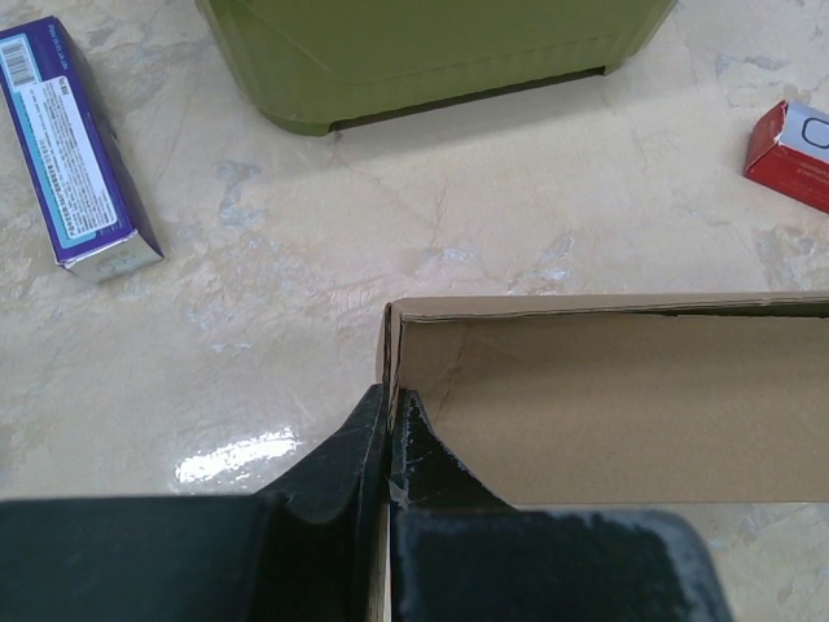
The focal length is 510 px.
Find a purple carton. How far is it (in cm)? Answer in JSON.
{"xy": [101, 236], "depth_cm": 30.7}
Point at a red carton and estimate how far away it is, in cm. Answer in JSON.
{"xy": [786, 161], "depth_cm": 37.5}
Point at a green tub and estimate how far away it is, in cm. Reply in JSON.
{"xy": [317, 64], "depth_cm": 30.3}
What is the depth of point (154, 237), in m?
0.349
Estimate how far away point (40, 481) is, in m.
0.299
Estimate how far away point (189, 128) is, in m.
0.377
